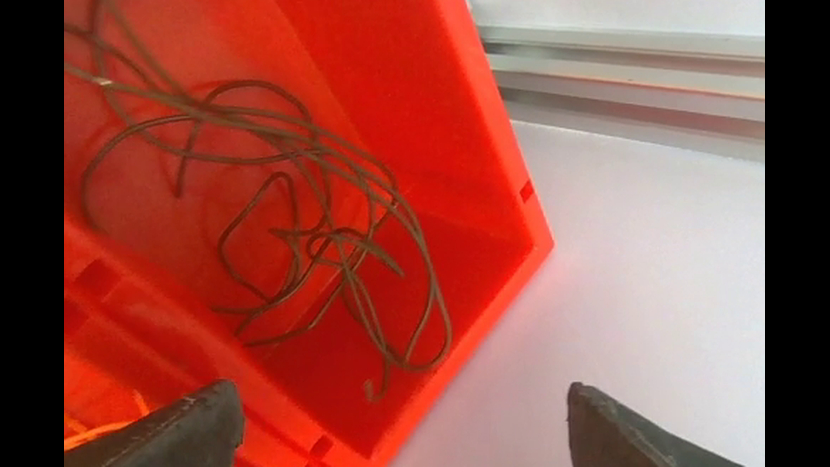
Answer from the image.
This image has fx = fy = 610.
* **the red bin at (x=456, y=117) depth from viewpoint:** 0.19 metres
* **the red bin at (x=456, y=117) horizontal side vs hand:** right
